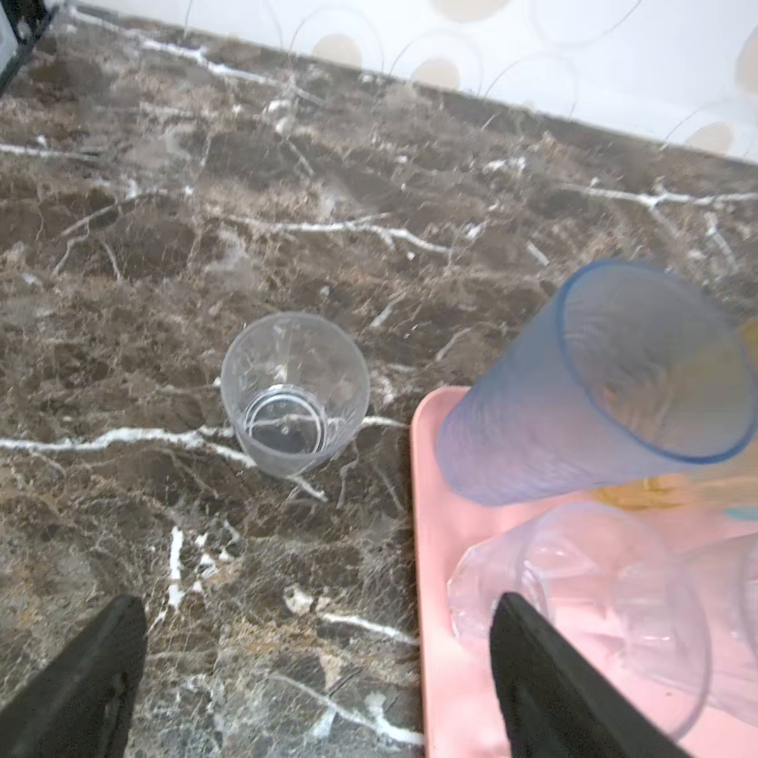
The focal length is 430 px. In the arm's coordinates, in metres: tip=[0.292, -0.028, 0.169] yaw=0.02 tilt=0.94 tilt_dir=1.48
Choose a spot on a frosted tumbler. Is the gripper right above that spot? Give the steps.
Frosted tumbler: pixel (583, 433)
Where the gripper would land: (269, 616)
Error right in the picture ≈ 0.106 m
Error up in the picture ≈ 0.056 m
Picture right, in the arm's axes = (cos(yaw), sin(yaw)) = (cos(0.02), sin(0.02)) = (1.000, 0.020)
Picture up, in the arm's axes = (-sin(yaw), cos(yaw)) = (-0.020, 1.000)
Move = error right * picture right + error up * picture up = 0.106 * (1.000, 0.020) + 0.056 * (-0.020, 1.000) = (0.105, 0.058) m
Goal = tip + move = (0.292, -0.028) + (0.105, 0.058) = (0.397, 0.030) m
Distance to move = sqrt(0.105^2 + 0.058^2) = 0.120 m
Lined up (within 0.02 m)? 0.120 >= 0.02, so no
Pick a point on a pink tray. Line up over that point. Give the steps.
Pink tray: pixel (465, 730)
Where the gripper would land: (269, 616)
Error right in the picture ≈ 0.106 m
Error up in the picture ≈ -0.051 m
Picture right, in the arm's axes = (cos(yaw), sin(yaw)) = (cos(0.02), sin(0.02)) = (1.000, 0.020)
Picture up, in the arm's axes = (-sin(yaw), cos(yaw)) = (-0.020, 1.000)
Move = error right * picture right + error up * picture up = 0.106 * (1.000, 0.020) + (-0.051) * (-0.020, 1.000) = (0.107, -0.049) m
Goal = tip + move = (0.292, -0.028) + (0.107, -0.049) = (0.399, -0.077) m
Distance to move = sqrt(0.107^2 + (-0.049)^2) = 0.118 m
Already lined up (within 0.02 m)? 0.118 >= 0.02, so no
